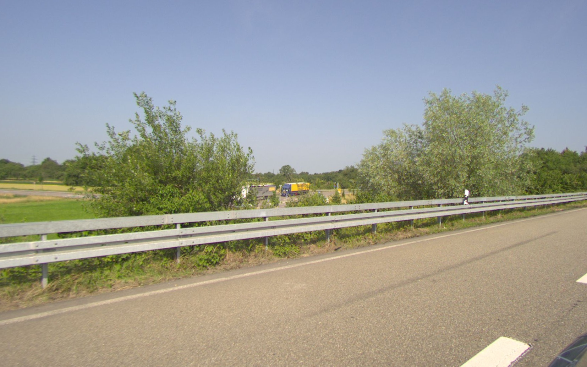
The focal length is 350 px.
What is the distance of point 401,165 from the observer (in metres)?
22.8

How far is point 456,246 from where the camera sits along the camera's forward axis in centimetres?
865

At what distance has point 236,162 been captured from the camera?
10924mm

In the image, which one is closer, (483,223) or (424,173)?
(483,223)

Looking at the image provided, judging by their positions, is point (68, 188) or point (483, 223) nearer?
point (68, 188)

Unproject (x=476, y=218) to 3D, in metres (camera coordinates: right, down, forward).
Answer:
(7.64, 1.41, 14.98)

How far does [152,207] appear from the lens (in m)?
9.04

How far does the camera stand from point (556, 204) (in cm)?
2364

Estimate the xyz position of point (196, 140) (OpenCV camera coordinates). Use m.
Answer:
(-3.33, -1.43, 11.94)

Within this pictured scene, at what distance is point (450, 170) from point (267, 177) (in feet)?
44.9

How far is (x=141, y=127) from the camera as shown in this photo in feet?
32.1

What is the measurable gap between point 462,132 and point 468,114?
2.60 meters

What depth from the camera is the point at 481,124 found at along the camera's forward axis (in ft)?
62.4

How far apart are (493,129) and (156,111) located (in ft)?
60.8

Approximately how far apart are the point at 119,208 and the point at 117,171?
1.08 metres

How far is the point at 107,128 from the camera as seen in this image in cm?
1114

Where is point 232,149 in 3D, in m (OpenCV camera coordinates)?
(-1.87, -1.01, 10.79)

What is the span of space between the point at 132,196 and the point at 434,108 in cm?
1692

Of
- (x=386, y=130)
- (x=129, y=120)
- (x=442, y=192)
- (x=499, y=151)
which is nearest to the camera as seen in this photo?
(x=129, y=120)

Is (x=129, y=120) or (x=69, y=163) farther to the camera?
(x=69, y=163)

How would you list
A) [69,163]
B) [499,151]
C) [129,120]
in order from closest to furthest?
[129,120], [69,163], [499,151]

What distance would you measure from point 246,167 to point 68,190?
5754mm

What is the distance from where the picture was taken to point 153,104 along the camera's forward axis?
9814mm
